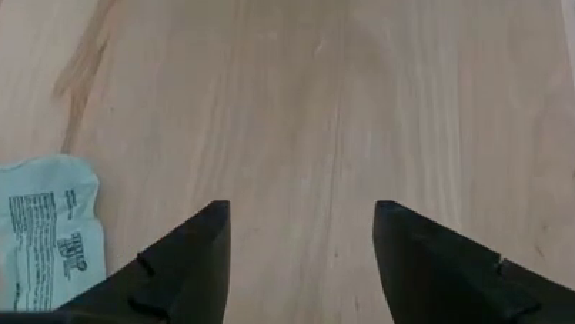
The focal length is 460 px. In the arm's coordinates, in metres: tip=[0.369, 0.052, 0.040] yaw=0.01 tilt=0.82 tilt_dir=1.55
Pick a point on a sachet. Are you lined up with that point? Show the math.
Sachet: pixel (49, 230)
Where the gripper would land if it went straight down: (284, 258)
Error right in the image ~ -0.076 m
Error up in the image ~ 0.007 m
Image right, in the arm's axes = (cos(yaw), sin(yaw)) = (cos(0.01), sin(0.01)) = (1.000, 0.010)
Image up, in the arm's axes = (-sin(yaw), cos(yaw)) = (-0.010, 1.000)
Move = error right * image right + error up * image up = -0.076 * (1.000, 0.010) + 0.007 * (-0.010, 1.000) = (-0.076, 0.006) m
Goal = tip + move = (0.369, 0.052) + (-0.076, 0.006) = (0.293, 0.058) m
Length of the move = sqrt((-0.076)**2 + 0.006**2) = 0.076 m
Lined up (within 0.02 m)? 0.076 >= 0.02, so no
